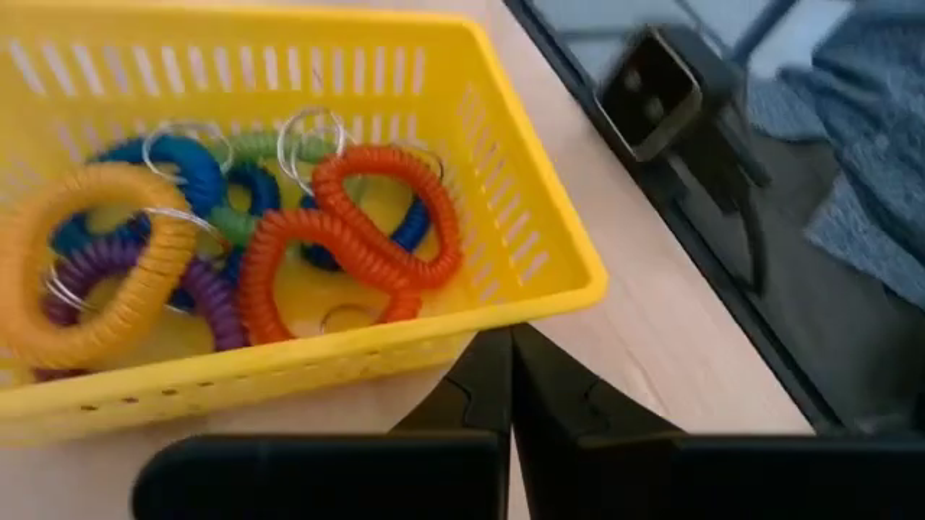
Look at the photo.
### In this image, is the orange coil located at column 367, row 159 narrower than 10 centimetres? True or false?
True.

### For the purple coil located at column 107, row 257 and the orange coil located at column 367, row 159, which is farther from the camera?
orange coil

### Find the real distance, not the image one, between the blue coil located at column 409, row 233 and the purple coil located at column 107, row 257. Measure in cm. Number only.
8.7

